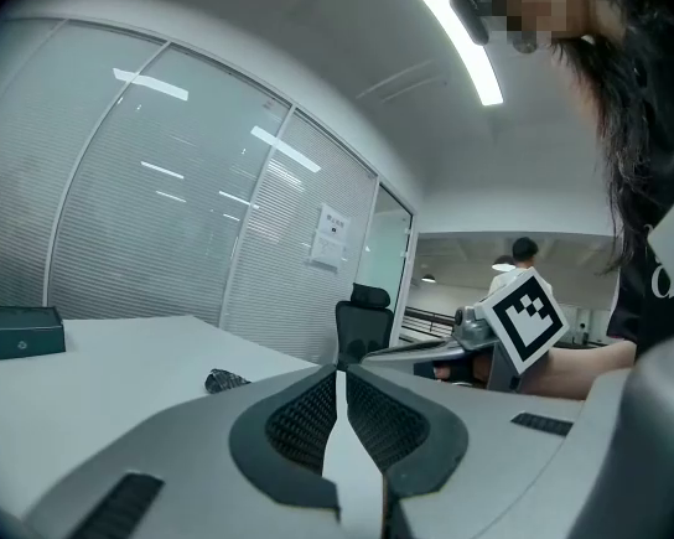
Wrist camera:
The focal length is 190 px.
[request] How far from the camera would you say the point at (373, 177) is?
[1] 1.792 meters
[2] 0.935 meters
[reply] [1]
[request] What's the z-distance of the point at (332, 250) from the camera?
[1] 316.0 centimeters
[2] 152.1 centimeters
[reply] [2]
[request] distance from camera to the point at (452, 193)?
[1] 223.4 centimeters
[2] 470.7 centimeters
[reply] [1]
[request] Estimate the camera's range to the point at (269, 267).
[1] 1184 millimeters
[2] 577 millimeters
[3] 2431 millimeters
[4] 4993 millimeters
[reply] [1]
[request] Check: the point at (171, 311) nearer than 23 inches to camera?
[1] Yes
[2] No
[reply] [2]
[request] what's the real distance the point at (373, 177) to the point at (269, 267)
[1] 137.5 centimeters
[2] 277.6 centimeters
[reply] [1]
